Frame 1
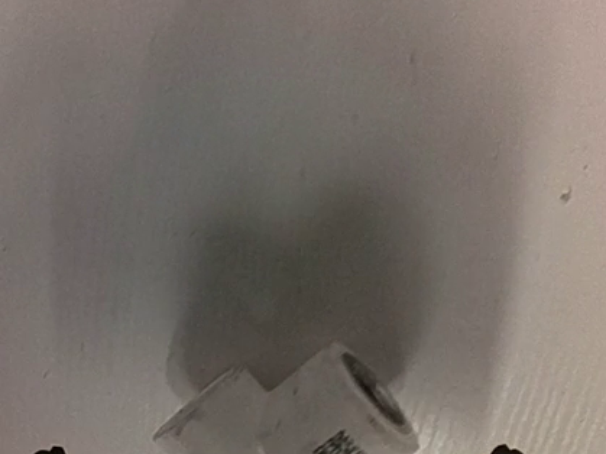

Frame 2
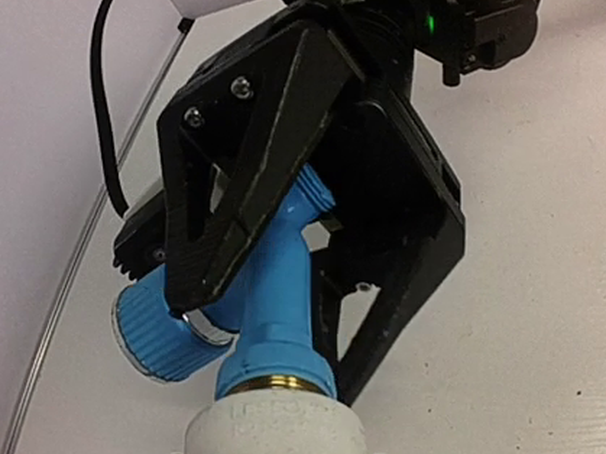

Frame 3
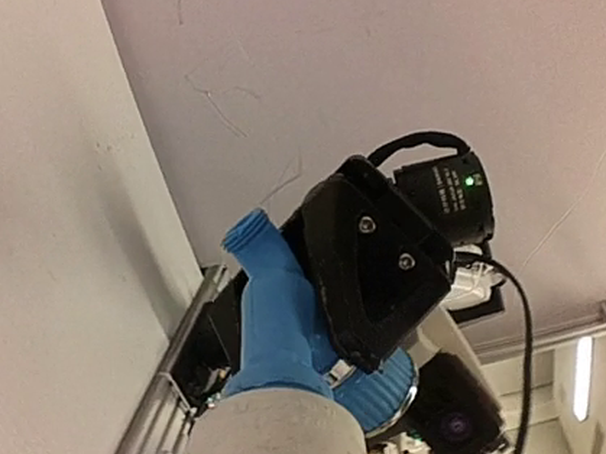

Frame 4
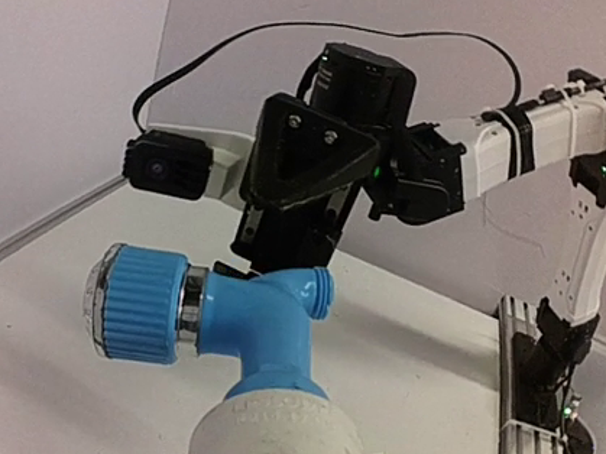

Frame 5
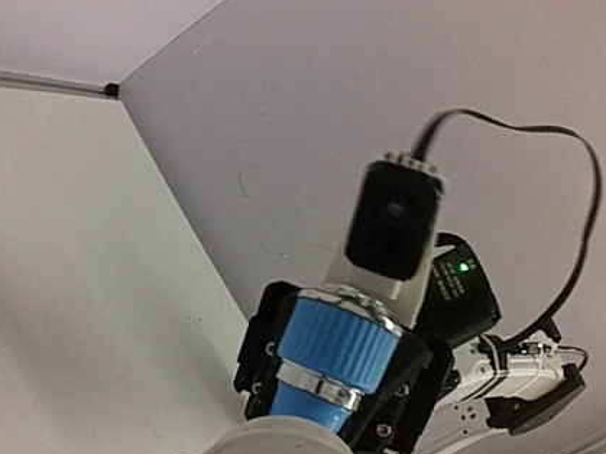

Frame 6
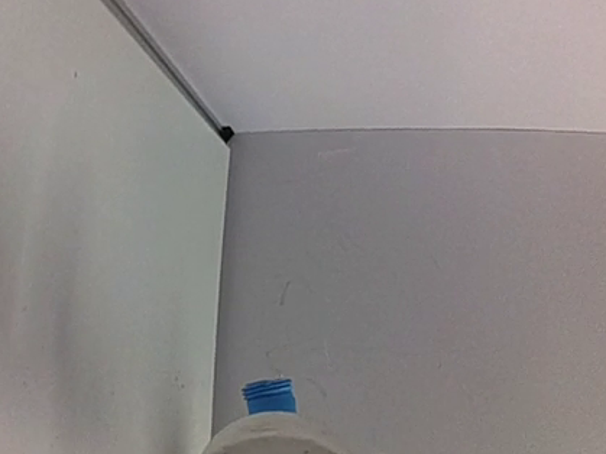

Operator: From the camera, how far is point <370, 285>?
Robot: 32.9 inches
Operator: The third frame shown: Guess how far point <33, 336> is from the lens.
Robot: 16.7 inches
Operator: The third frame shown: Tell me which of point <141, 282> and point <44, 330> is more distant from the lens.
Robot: Point <141, 282>
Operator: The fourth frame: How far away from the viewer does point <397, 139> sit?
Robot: 14.0 inches
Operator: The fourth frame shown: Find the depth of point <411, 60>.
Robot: 28.6 inches
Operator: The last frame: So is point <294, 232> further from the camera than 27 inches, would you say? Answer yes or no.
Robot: Yes
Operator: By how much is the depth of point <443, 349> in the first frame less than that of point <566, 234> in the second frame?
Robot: 8.0 inches
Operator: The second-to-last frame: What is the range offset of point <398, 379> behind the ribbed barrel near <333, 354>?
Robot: 1.2 inches
